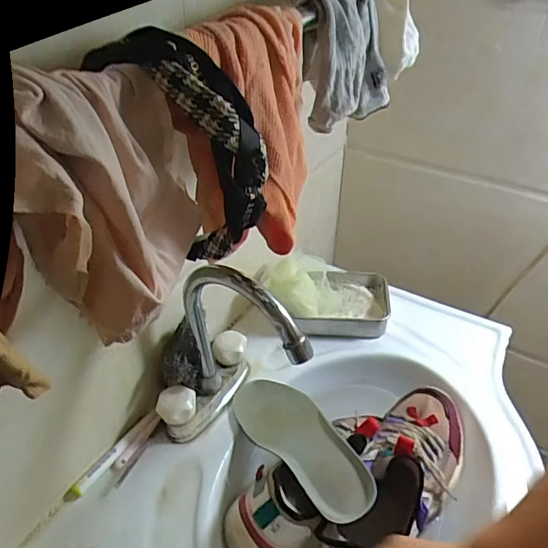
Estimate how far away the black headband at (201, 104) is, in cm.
30.6
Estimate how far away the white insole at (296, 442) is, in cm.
53.3
